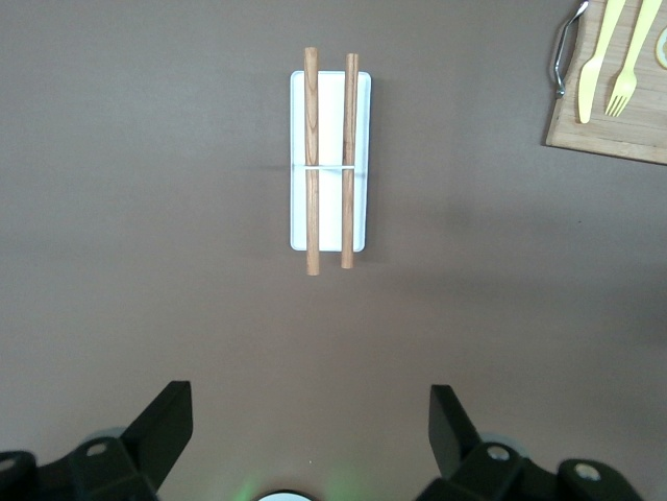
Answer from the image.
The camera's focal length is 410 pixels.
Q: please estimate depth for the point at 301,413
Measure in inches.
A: 25.7 in.
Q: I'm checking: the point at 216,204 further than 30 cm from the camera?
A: Yes.
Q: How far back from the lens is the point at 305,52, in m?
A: 0.403 m.
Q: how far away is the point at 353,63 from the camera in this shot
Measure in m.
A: 0.435 m.
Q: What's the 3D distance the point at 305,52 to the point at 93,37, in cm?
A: 32.3 cm.
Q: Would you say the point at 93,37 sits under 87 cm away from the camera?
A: Yes.
